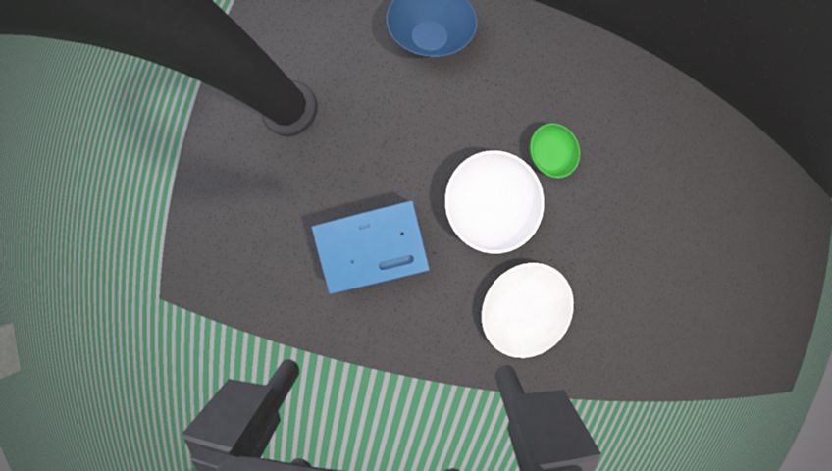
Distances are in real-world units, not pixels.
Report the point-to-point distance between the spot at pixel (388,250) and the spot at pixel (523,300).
23.5 cm
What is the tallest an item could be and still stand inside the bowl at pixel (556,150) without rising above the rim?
2.4 cm
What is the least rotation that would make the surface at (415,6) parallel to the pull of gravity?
36°
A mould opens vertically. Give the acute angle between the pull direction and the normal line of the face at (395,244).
0°
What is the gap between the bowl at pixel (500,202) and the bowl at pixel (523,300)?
3.3 cm
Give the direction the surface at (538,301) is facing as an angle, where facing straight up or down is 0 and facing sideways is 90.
0°
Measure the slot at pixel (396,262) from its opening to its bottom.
1.1 cm
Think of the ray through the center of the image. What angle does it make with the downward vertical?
4°
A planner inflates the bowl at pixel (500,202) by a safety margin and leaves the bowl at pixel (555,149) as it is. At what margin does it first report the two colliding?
2.0 cm
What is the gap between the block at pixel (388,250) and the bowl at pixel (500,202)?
4.2 cm
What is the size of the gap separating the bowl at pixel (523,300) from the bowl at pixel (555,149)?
13.4 cm
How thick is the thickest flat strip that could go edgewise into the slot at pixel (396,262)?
1.2 cm
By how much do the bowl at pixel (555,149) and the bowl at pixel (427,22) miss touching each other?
16.6 cm
